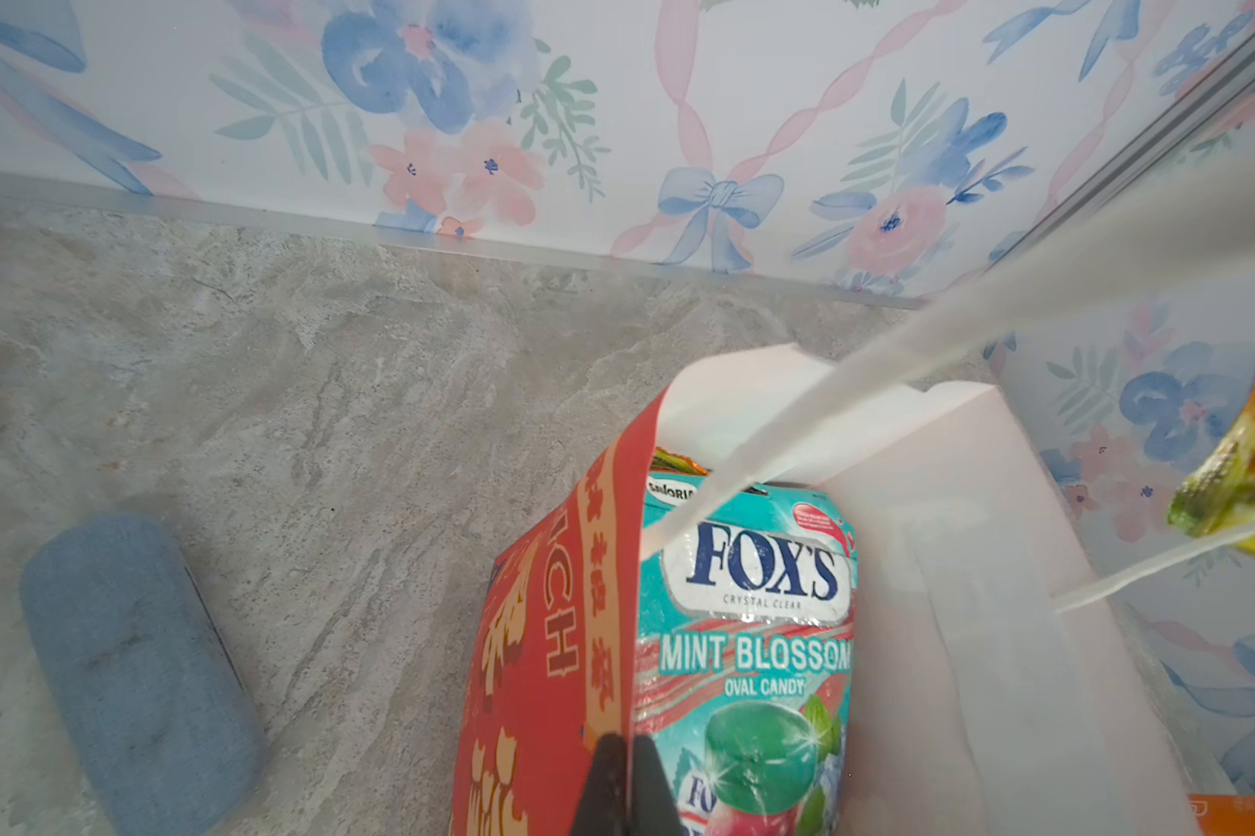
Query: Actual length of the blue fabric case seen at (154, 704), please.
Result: approximately 15.7 cm
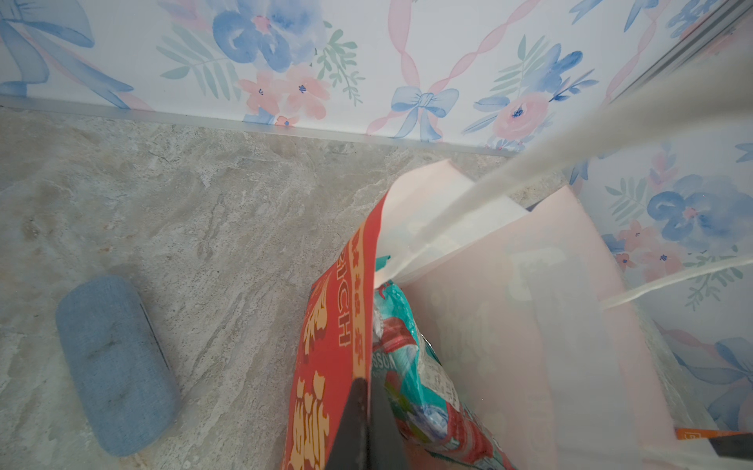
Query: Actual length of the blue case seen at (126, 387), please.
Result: approximately 15.8 cm
